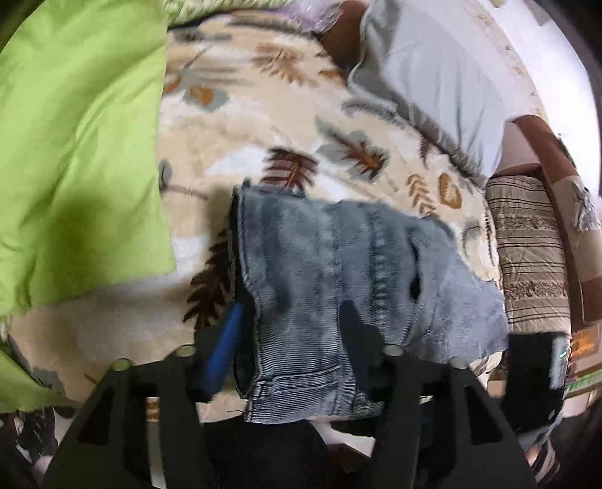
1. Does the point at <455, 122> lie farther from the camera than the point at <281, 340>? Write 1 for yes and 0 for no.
1
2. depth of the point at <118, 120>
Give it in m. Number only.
0.133
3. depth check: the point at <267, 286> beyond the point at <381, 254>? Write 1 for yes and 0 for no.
0
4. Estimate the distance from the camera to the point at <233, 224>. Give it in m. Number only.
0.155
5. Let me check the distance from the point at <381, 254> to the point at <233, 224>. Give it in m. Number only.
0.112
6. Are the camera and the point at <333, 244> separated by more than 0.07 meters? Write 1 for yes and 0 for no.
1
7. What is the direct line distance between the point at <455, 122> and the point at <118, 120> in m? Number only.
0.690
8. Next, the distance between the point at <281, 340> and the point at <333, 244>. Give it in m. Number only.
0.073
